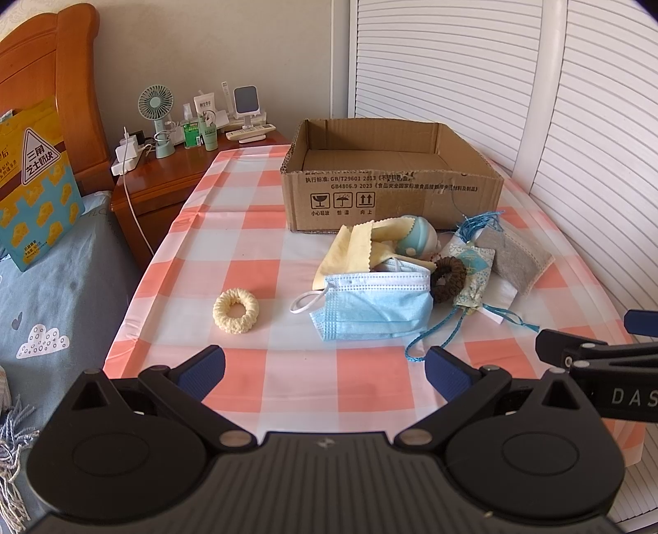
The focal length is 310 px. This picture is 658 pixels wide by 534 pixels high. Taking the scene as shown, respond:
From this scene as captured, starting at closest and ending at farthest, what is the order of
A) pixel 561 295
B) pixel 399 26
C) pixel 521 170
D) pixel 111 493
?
pixel 111 493 < pixel 561 295 < pixel 521 170 < pixel 399 26

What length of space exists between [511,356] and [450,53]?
2.272 feet

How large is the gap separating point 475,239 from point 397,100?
2.252 ft

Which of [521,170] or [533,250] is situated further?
[521,170]

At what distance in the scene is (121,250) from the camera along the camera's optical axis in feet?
2.011

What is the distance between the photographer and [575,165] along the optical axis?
1.192 feet

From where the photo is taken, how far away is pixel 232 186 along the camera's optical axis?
44.5 centimetres

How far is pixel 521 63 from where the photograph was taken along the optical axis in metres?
0.395

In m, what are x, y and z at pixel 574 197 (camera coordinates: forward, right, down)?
(0.386, 0.430, -0.134)

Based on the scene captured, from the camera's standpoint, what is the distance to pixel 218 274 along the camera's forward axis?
0.309m

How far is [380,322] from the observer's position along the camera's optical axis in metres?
0.237

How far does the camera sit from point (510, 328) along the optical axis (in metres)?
0.247

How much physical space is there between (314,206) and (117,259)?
0.521 metres

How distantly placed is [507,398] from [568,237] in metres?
0.527

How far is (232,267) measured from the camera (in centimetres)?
31.7

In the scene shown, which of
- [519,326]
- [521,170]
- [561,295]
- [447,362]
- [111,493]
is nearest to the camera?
[111,493]

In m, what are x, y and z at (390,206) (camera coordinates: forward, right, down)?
(0.327, 0.072, -0.076)

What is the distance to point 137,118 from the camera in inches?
30.52

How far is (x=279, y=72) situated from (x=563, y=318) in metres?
1.071

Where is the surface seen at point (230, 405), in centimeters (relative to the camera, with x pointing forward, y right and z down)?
(20.6, -7.0, 9.6)

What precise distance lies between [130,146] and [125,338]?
26.07 inches

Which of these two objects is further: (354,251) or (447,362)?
(354,251)
